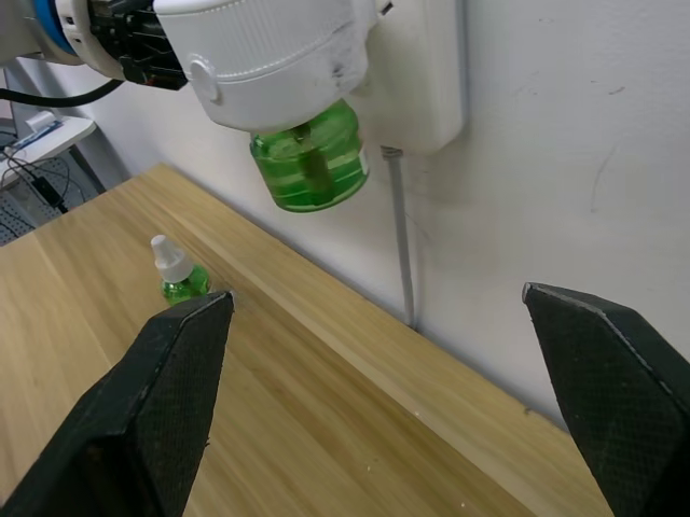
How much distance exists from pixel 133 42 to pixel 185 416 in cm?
18.6

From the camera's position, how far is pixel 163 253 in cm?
35.3

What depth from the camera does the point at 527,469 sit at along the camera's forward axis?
9.78 inches

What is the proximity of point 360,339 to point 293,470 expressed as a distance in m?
0.107

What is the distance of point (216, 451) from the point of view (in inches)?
11.36

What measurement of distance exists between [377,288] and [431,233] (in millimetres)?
105

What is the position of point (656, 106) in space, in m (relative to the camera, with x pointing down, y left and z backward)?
(-0.051, -0.100, -0.134)

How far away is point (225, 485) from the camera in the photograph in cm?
27.1

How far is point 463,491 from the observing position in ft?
0.808

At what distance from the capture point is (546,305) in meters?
0.093

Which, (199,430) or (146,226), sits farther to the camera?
(146,226)

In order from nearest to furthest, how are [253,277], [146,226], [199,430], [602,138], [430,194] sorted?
[199,430] < [602,138] < [430,194] < [253,277] < [146,226]

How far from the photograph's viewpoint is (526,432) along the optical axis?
26.4 cm

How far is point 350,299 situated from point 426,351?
0.083 metres

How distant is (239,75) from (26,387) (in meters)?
0.378

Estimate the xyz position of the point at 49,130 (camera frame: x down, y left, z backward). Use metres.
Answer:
(-0.283, 0.635, -0.891)

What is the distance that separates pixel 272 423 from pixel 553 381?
0.244 meters

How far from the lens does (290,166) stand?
0.524 feet

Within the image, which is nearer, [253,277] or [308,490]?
[308,490]

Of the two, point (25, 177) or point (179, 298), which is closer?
point (179, 298)

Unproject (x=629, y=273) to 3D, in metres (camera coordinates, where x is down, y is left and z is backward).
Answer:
(0.004, -0.118, -0.174)

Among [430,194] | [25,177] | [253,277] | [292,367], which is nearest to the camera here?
[430,194]

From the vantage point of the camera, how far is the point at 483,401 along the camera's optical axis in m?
0.282
